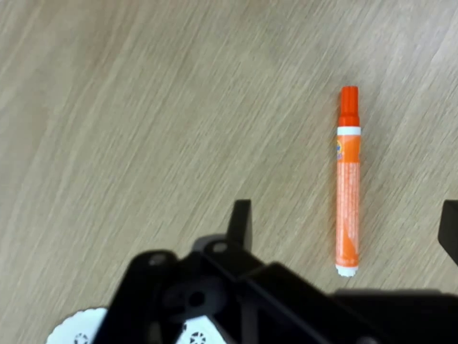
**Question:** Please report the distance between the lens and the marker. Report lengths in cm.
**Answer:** 23.8

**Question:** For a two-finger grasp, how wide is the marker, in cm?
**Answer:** 1.6

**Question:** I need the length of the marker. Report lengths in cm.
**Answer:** 13.1

